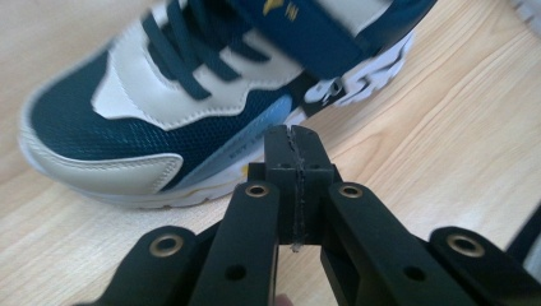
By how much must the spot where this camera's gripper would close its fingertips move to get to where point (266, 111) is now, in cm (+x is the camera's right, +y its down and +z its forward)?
(-0.6, -1.2, 0.7)

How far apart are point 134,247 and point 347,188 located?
0.056 m

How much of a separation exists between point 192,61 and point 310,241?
81mm

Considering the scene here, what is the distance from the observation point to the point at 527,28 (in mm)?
224

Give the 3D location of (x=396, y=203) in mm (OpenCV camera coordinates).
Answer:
(76, 30, 166)

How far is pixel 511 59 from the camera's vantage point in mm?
212

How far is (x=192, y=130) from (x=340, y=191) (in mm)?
65

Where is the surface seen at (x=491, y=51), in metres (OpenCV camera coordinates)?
(0.171, -0.078, 0.212)

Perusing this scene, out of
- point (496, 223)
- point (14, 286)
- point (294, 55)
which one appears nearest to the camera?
point (294, 55)

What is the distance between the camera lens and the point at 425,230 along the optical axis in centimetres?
16.4

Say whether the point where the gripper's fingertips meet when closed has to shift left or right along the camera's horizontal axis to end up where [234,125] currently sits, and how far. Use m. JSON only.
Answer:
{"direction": "left", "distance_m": 0.020}

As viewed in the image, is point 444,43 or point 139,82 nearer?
point 139,82

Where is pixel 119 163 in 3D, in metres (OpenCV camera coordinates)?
(-0.060, 0.004, 0.109)

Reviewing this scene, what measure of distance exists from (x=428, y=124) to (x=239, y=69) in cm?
14.1

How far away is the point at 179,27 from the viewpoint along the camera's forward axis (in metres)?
0.107

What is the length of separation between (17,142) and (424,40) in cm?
27.3

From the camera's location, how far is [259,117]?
11.5 cm

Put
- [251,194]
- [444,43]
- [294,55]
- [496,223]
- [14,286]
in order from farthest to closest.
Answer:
[444,43]
[496,223]
[14,286]
[294,55]
[251,194]

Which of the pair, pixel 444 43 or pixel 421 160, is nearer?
pixel 421 160

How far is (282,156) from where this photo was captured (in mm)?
91

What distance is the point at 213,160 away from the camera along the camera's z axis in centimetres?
12.2

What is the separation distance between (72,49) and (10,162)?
7.5cm

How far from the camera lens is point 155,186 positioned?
11.8 cm

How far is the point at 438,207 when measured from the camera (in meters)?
0.169

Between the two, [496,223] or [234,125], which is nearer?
[234,125]

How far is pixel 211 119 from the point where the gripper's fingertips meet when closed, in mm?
31

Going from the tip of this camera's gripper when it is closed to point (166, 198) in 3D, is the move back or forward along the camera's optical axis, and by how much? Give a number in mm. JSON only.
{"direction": "forward", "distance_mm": 24}
